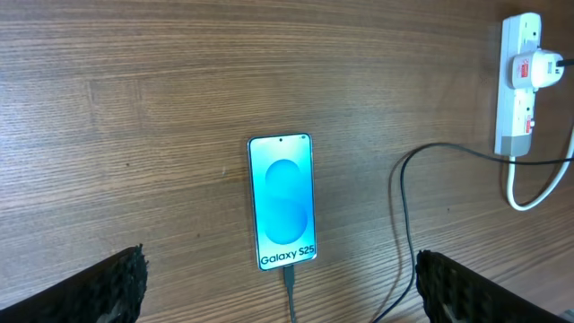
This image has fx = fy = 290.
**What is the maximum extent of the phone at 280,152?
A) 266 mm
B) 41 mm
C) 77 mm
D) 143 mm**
D) 143 mm

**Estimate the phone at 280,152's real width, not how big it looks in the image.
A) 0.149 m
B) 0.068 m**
B) 0.068 m

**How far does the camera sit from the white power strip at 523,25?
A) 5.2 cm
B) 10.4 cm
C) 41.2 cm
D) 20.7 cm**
C) 41.2 cm

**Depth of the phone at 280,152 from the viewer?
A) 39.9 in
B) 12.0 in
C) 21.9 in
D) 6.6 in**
B) 12.0 in

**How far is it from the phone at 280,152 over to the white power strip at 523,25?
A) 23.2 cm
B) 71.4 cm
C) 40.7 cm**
C) 40.7 cm

